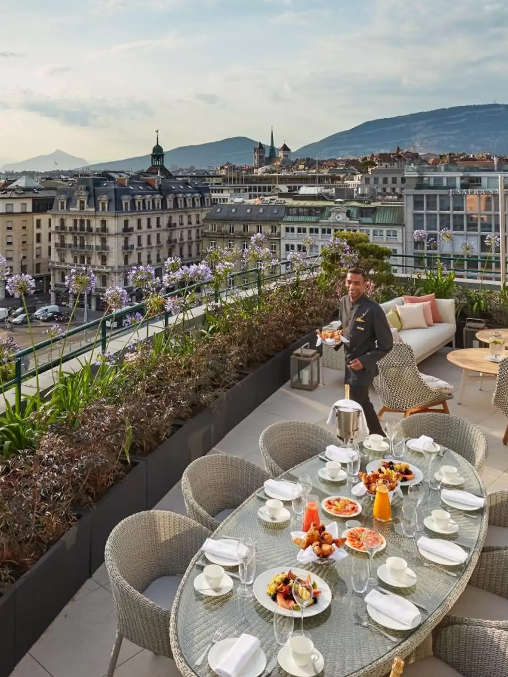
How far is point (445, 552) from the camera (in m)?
2.357
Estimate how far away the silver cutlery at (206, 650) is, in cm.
189.3
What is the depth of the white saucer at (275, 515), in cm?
263.1
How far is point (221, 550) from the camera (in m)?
2.305
